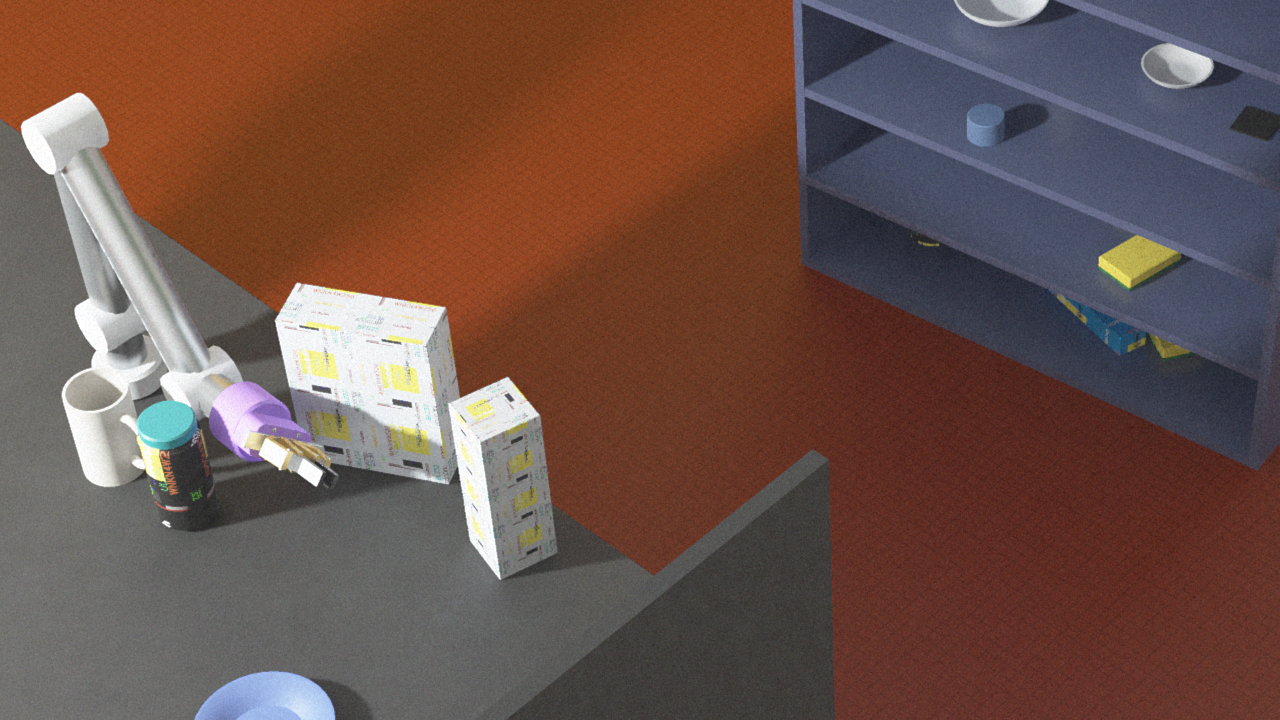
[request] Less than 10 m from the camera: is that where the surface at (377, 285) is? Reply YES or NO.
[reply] YES.
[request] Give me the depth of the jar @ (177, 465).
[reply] 2.83 m.
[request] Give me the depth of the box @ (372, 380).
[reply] 2.85 m.
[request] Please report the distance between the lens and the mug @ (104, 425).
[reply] 2.90 m.
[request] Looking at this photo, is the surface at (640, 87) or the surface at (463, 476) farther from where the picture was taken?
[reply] The surface at (640, 87).
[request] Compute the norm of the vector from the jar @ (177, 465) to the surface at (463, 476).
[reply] 0.30 m.
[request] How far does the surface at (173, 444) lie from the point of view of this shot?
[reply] 2.82 m.
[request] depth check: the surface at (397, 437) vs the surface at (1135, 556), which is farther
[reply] The surface at (1135, 556).
